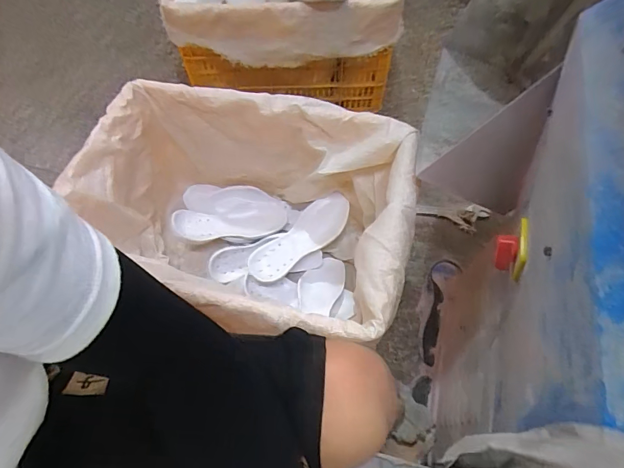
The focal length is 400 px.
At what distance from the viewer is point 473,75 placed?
3.026 ft

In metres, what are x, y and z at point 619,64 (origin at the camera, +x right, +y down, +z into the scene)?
(0.265, -0.146, 0.341)

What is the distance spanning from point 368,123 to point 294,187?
30.2cm

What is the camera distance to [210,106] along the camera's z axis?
34.81 inches

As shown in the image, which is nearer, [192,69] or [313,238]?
[313,238]

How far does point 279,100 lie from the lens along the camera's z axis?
0.863 m

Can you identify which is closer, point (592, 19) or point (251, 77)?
point (592, 19)

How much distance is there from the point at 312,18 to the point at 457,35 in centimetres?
37.5

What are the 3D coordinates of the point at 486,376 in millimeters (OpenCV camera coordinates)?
(293, 239, 666)

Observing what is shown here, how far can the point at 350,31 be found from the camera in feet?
3.544

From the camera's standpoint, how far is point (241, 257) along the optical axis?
1054 mm

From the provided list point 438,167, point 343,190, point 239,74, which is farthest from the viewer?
point 239,74

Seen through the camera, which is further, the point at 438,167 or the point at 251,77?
the point at 251,77

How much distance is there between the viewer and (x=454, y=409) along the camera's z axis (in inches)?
31.30

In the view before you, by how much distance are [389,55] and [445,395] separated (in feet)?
3.062

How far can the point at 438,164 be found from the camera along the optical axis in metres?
0.678

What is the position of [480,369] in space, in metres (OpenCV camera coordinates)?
(0.289, 0.233, 0.680)

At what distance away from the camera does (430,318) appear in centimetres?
103.3

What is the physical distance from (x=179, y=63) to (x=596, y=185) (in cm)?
150.3

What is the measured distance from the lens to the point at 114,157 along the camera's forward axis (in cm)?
85.5

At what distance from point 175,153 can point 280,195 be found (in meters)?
0.306

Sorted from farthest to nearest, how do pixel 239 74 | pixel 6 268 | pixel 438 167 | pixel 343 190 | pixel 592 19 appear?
pixel 239 74, pixel 343 190, pixel 438 167, pixel 592 19, pixel 6 268

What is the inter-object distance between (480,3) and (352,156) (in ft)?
1.356
